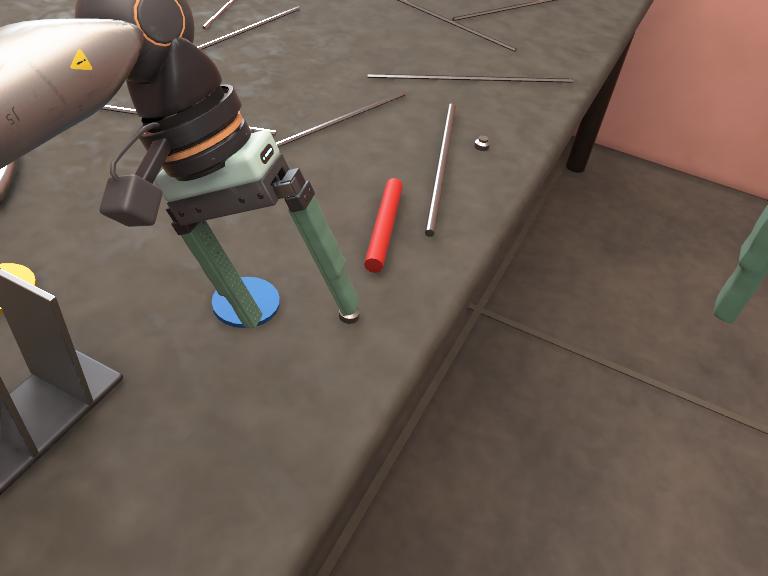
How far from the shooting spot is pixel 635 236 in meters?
2.101

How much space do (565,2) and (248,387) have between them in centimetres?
119.0

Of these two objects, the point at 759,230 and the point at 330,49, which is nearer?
the point at 759,230

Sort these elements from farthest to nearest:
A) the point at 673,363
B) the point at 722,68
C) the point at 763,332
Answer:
the point at 722,68 → the point at 763,332 → the point at 673,363

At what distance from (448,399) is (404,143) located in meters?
0.793

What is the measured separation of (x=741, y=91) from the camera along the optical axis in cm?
214.8

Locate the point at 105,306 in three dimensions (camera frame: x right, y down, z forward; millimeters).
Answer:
(-285, 19, 670)

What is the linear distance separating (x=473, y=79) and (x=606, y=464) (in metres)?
0.910

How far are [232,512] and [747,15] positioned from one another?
2.189 metres

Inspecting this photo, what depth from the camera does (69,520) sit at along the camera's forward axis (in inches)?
20.04

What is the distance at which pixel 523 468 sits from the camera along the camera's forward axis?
1.452m

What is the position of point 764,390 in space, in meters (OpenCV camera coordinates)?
(0.979, 0.264, 1.683)

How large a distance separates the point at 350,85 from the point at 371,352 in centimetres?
56.0

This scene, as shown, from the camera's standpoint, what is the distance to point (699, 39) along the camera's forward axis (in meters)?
2.113

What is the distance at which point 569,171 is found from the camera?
2339 mm

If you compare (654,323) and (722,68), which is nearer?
(654,323)

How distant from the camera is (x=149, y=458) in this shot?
1.814 feet

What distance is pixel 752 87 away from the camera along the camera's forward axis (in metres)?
2.126

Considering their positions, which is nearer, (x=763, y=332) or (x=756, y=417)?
(x=756, y=417)

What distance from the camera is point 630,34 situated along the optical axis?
1.349 metres

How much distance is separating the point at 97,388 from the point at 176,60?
332mm

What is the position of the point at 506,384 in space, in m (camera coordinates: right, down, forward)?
(0.303, 0.239, 1.618)

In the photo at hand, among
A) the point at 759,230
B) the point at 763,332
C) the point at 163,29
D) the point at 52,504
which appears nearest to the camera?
the point at 759,230
